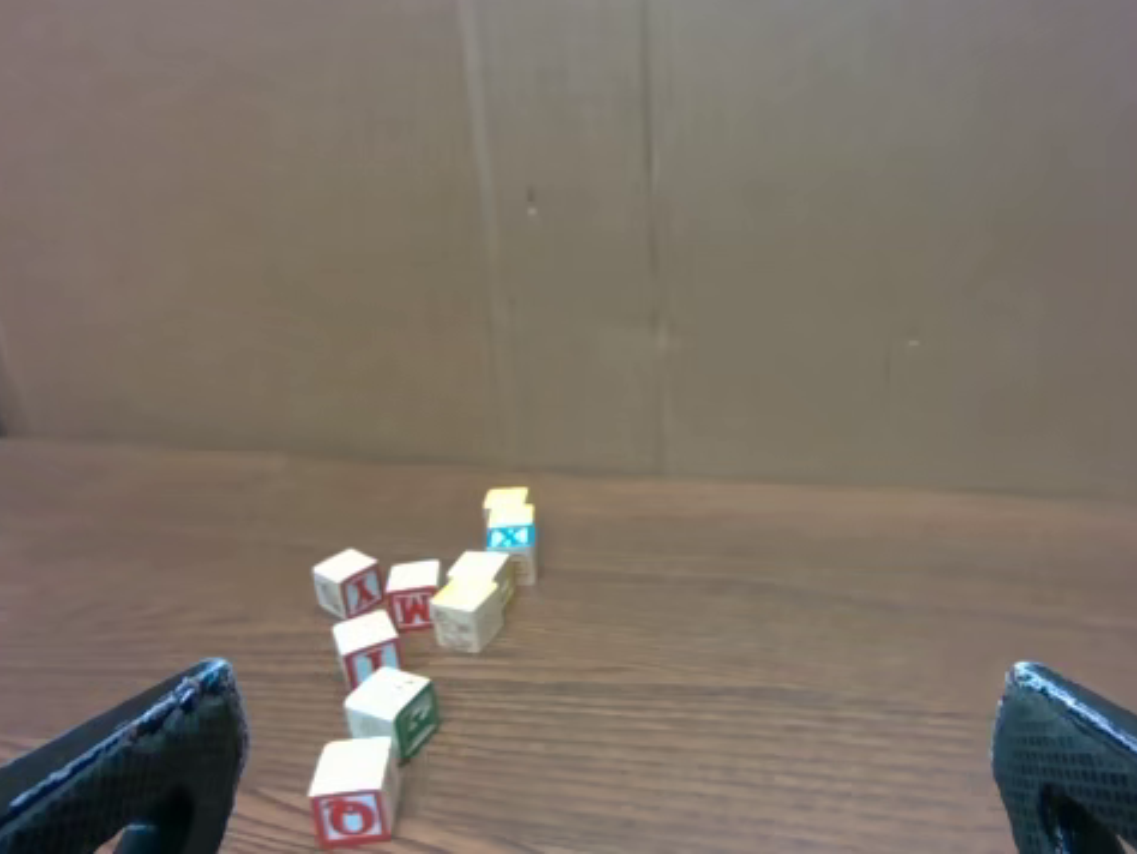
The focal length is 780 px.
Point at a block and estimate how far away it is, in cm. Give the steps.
Pixel: (358, 780)
Endpoints: (310, 792), (399, 792)
Size in the image = 399 - 310 = 89 px
Actual size ~ 3.6 cm
Depth = focal length * actual size / size in the image = 780 * 3.6 / 89 = 31.6 cm
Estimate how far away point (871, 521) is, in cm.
56.3
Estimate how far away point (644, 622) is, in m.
0.467
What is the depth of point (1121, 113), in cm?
47.8
